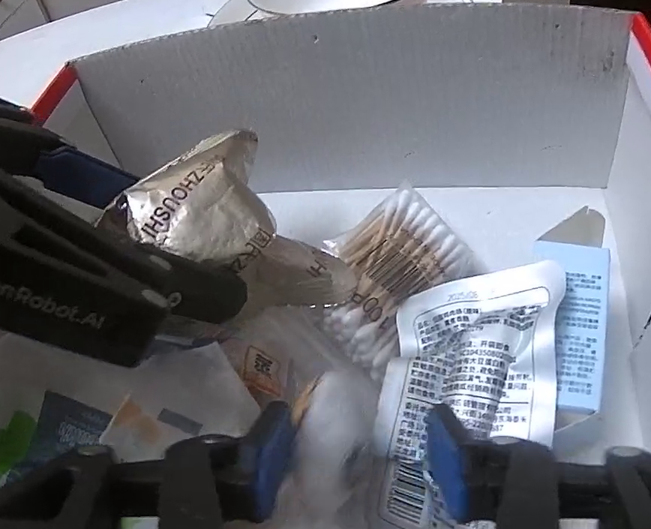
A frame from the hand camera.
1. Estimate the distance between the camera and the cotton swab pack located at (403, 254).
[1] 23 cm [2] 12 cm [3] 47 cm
1
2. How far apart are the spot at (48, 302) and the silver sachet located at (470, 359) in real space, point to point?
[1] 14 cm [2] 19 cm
1
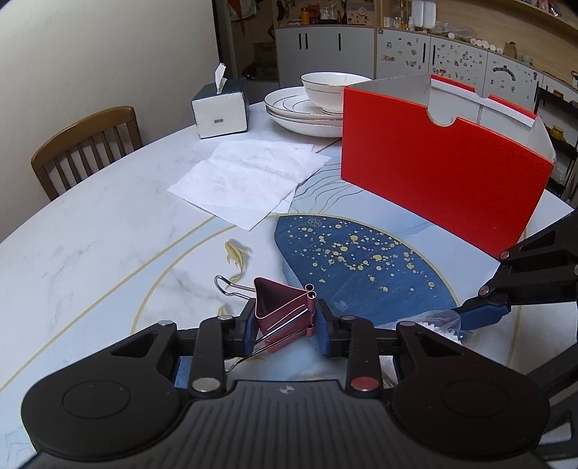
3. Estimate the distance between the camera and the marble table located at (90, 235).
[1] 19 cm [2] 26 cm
2
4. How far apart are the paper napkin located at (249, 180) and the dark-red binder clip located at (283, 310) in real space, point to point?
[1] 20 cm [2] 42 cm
1
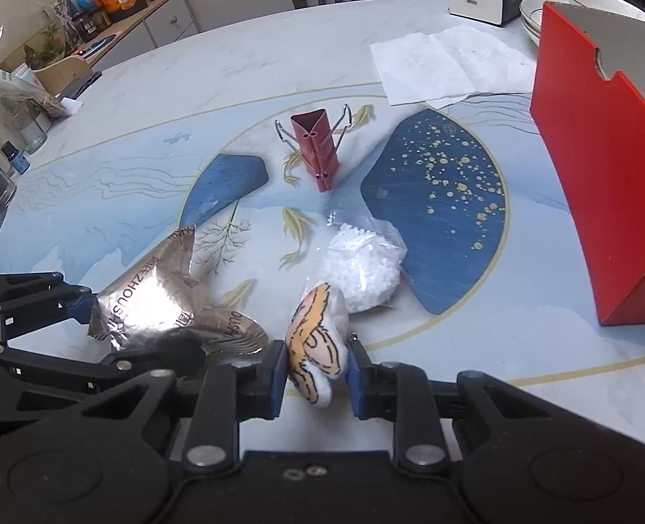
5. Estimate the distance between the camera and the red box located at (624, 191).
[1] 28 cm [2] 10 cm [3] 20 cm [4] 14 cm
4
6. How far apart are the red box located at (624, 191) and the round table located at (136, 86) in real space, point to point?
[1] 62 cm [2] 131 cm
1
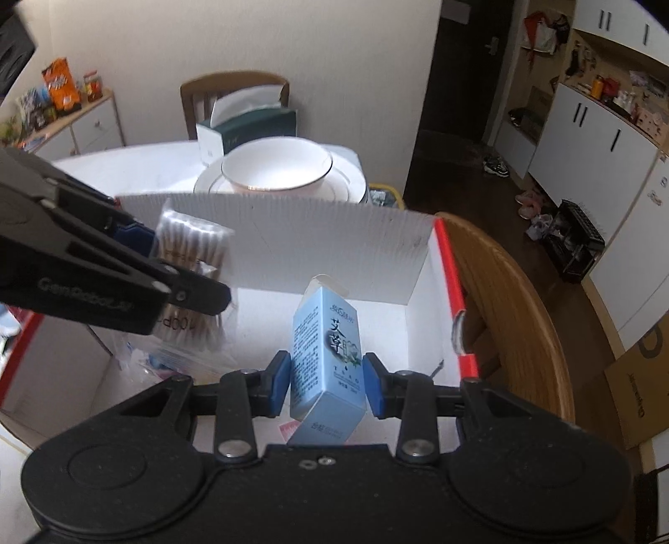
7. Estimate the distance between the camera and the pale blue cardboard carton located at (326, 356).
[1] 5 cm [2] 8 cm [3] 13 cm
3
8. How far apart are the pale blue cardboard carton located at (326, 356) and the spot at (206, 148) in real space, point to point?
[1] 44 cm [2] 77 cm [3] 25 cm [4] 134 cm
1
